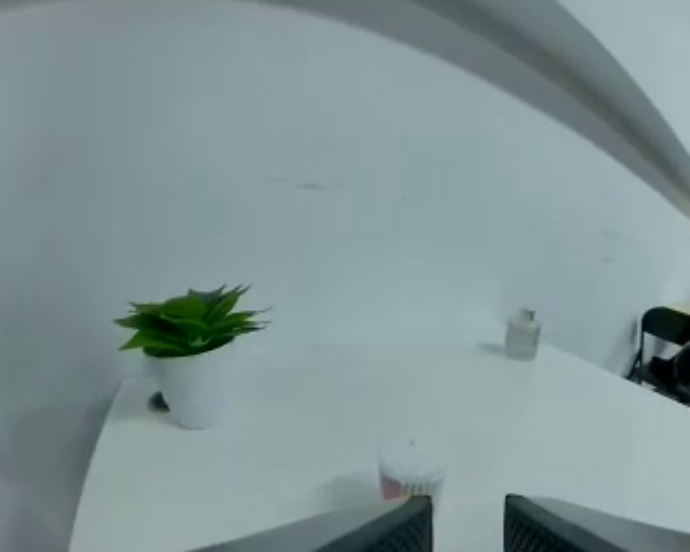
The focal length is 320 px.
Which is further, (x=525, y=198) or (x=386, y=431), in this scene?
(x=525, y=198)

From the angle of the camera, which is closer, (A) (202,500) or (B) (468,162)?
(A) (202,500)

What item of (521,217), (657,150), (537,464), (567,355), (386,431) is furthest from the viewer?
(657,150)

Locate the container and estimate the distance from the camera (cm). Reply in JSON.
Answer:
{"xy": [412, 477], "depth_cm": 19.3}

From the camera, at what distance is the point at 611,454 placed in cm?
24.7

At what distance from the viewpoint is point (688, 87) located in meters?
0.717

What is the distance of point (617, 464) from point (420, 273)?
49.7 centimetres

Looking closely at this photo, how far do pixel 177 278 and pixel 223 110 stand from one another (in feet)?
0.830

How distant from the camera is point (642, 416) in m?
0.301

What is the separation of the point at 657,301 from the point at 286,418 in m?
1.992

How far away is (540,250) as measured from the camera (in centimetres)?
76.8

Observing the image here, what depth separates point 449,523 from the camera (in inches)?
8.31

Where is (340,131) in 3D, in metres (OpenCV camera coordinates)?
(-0.016, -0.245, 0.550)

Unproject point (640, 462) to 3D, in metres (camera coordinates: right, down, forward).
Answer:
(0.334, 0.215, 0.219)

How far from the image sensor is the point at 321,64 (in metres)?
0.518

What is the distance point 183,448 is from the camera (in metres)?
0.339

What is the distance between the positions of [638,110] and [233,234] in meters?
1.167

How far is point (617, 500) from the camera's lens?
0.599 feet
